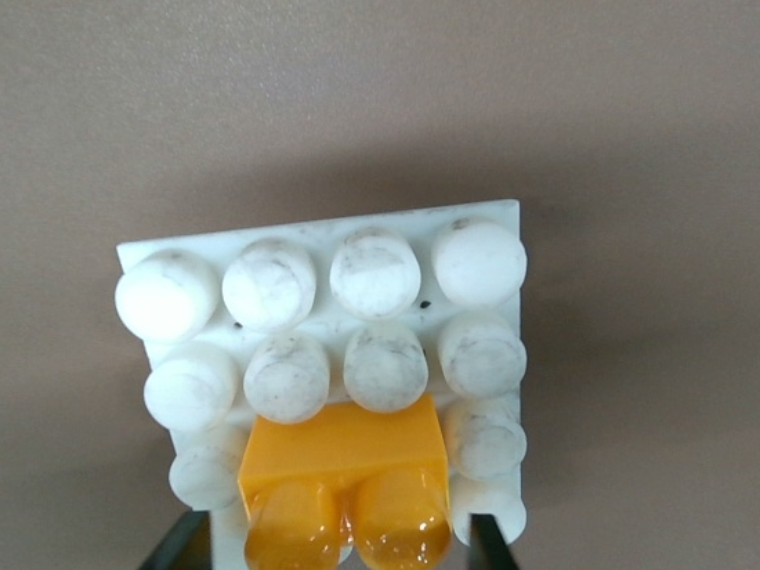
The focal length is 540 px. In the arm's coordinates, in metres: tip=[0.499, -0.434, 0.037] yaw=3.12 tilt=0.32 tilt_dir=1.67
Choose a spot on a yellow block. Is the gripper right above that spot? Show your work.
Yellow block: pixel (350, 476)
Spot straight below the gripper: (341, 533)
Gap right in the image ≈ 0.004 m
Gap up in the image ≈ 0.021 m
Image right, in the arm's axes = (cos(yaw), sin(yaw)) = (cos(3.12), sin(3.12)) = (-1.000, 0.022)
Image up, in the arm's axes = (-sin(yaw), cos(yaw)) = (-0.022, -1.000)
Move = gap right * image right + gap up * image up = 0.004 * (-1.000, 0.022) + 0.021 * (-0.022, -1.000) = (-0.004, -0.021) m
Target = tip + move = (0.499, -0.434) + (-0.004, -0.021) = (0.495, -0.455) m
Length of the move = sqrt((-0.004)^2 + (-0.021)^2) = 0.021 m
Lined up (within 0.02 m)? 0.021 >= 0.02, so no
